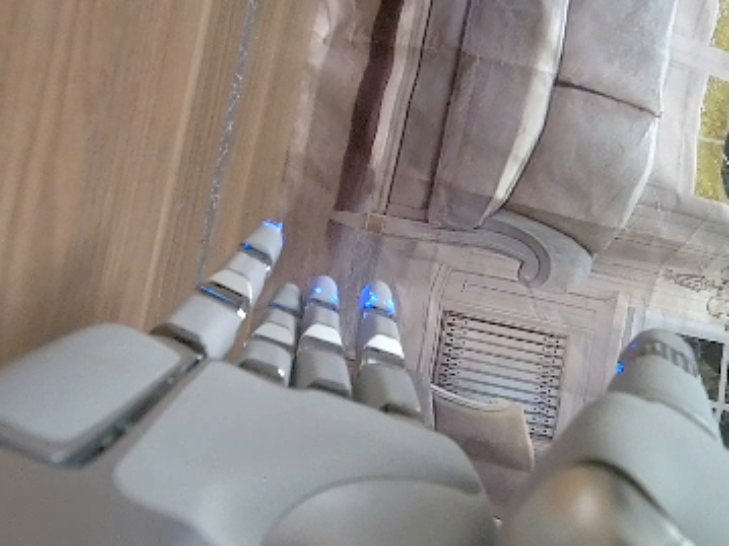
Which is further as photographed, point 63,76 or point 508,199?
point 508,199

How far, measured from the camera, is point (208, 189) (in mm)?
337

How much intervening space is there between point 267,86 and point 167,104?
211 mm

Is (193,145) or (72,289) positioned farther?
(193,145)

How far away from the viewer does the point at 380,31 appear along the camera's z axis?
23.34 inches

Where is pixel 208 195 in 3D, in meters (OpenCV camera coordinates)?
(-0.115, -0.053, 0.340)

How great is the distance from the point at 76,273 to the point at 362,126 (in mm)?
438

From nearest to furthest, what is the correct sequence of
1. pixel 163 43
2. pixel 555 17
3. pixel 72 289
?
pixel 72 289 < pixel 163 43 < pixel 555 17

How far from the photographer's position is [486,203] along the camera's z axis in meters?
0.576

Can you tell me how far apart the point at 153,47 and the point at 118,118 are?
0.133 feet

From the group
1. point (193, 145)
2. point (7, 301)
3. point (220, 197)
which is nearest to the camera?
point (7, 301)

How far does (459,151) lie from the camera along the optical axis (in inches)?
22.10

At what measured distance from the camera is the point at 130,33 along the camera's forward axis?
0.654 feet

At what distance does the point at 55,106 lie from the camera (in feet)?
0.535

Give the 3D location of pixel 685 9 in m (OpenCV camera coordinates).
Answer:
(0.416, -0.316, 0.588)

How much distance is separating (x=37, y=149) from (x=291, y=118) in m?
0.442

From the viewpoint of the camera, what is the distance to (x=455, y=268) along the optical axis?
63.4 centimetres

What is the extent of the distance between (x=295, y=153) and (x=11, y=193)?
1.540 feet

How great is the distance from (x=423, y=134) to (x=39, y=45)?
1.514 ft

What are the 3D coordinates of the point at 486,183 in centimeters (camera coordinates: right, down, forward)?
(15.3, -10.3, 56.7)

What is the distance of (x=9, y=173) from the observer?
14.9 cm

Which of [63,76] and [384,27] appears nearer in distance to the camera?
[63,76]

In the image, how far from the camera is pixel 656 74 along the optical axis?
1.888 ft
